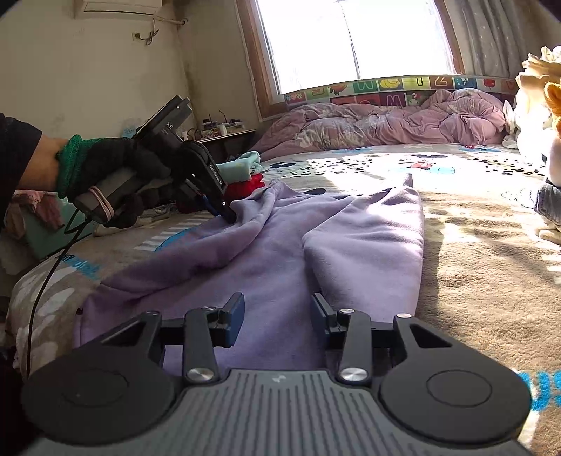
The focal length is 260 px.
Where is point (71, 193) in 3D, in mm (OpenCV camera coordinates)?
(-231, -49, 223)

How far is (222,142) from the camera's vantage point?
7.047 feet

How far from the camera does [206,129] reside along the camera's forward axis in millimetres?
2129

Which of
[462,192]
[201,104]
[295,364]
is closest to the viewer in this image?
[295,364]

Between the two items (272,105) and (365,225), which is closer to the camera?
(365,225)

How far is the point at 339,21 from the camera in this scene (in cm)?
135.5

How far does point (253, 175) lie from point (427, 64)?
153.9 centimetres

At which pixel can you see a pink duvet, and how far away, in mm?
[385, 118], 1263 mm

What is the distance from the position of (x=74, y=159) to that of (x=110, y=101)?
6.201 feet

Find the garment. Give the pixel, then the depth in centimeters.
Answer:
[280,239], 28.9 centimeters

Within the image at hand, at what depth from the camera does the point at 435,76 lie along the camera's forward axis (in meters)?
1.18

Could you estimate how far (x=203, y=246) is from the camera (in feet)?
0.83

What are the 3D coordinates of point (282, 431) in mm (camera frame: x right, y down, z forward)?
(1, 37, 40)

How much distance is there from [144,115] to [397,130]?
6.123 ft

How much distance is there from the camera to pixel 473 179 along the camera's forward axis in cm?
44.4

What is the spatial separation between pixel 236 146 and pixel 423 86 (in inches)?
61.70

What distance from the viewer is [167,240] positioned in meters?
0.43

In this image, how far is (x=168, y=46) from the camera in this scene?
72.68 inches

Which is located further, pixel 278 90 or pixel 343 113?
pixel 278 90
